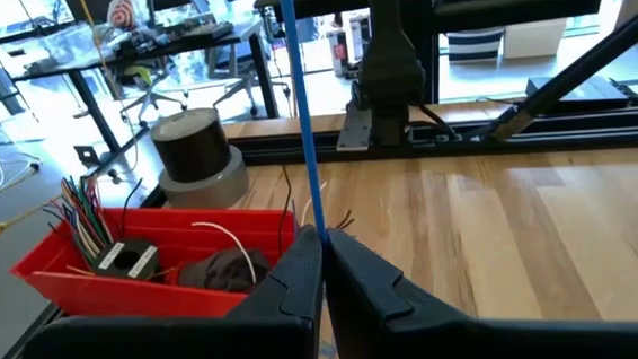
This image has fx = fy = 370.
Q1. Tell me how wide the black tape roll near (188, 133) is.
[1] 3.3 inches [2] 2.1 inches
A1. [1]

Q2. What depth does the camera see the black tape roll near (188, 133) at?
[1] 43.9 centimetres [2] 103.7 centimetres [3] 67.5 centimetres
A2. [1]

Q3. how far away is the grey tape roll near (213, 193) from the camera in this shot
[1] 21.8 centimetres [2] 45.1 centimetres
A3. [2]

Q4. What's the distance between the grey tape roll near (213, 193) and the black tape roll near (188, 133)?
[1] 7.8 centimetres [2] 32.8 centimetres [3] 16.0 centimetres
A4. [1]

